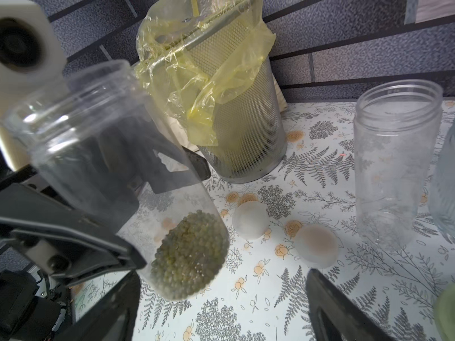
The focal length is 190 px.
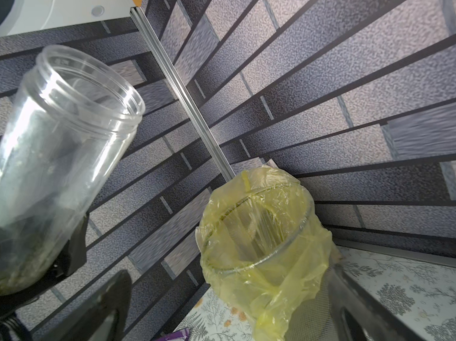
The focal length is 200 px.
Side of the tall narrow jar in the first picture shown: right.
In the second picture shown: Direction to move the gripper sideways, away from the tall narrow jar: right.
